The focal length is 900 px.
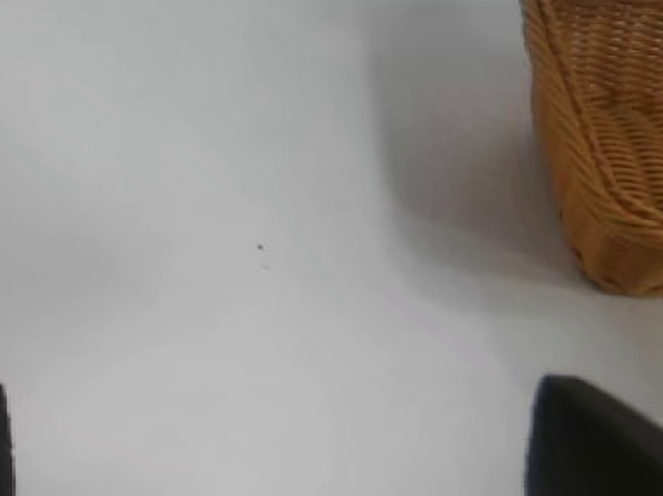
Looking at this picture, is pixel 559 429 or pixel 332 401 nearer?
pixel 559 429

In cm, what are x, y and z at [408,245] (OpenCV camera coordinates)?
(4.0, -0.1, 47.5)

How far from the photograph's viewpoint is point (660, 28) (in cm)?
52.7

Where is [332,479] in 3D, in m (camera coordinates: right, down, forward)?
(0.000, 0.100, 0.385)

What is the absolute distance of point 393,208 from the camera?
1.607ft

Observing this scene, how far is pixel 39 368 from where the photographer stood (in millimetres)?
401

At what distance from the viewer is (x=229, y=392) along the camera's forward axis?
0.406 metres

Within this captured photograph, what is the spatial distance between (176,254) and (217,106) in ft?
0.370

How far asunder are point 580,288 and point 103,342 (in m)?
0.242

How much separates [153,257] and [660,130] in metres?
0.296

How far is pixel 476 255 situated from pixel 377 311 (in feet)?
0.221

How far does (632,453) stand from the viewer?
98mm

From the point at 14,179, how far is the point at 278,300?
15.8 cm

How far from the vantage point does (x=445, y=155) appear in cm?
52.1

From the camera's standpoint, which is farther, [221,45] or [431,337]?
[221,45]

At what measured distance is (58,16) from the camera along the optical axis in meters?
0.558

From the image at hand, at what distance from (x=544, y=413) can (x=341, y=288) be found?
33.2 centimetres

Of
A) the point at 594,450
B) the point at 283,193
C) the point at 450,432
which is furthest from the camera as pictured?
the point at 283,193

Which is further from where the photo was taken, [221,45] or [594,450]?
[221,45]

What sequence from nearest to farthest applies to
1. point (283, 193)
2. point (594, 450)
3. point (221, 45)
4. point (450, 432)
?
point (594, 450)
point (450, 432)
point (283, 193)
point (221, 45)

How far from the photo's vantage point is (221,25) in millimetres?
571

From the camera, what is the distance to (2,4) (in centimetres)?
55.9

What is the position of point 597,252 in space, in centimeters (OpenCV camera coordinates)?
(12.5, 0.2, 43.3)
